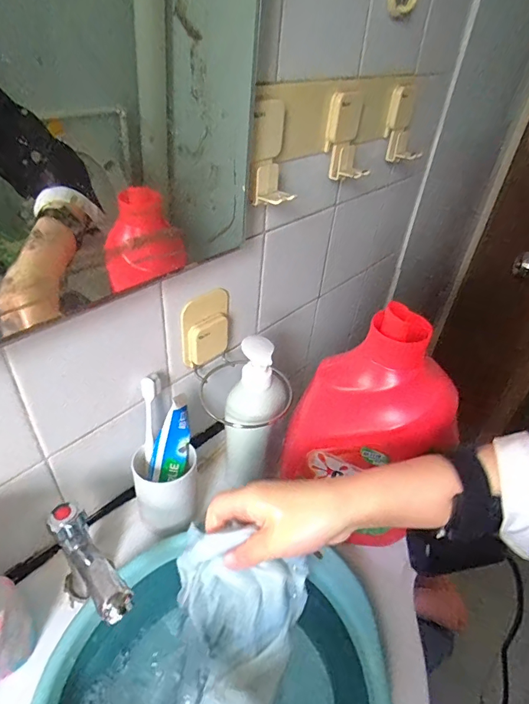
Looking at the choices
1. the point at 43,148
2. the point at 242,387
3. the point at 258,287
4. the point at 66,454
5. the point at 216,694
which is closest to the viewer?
the point at 216,694

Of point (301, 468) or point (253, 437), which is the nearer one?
point (301, 468)

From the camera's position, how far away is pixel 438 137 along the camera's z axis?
69.3cm

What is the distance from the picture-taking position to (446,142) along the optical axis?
702 millimetres

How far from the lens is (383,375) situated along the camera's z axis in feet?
1.231

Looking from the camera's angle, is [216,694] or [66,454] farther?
[66,454]

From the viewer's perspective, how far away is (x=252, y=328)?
0.590 meters

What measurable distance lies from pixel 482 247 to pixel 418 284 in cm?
20.7

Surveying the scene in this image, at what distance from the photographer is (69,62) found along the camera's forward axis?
555 millimetres

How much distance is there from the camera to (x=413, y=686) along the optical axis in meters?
0.415

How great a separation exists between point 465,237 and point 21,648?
1150mm

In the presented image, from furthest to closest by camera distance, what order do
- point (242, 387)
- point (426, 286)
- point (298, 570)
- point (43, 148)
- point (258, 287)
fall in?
point (426, 286) → point (43, 148) → point (258, 287) → point (242, 387) → point (298, 570)

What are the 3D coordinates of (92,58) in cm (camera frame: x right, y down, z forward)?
(-21.6, -37.0, 53.4)

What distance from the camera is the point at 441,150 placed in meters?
0.728

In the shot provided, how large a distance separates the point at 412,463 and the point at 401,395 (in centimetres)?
7.1

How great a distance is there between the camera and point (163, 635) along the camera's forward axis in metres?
0.466

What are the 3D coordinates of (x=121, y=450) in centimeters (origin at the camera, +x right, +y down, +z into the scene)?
(-16.4, 11.4, 48.8)

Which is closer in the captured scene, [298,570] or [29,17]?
[298,570]

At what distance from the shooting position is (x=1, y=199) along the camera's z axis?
684 mm

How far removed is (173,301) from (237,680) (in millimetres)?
409

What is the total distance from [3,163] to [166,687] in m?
0.736

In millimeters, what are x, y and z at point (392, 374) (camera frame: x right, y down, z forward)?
(113, 20, 374)

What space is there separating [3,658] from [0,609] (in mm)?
58
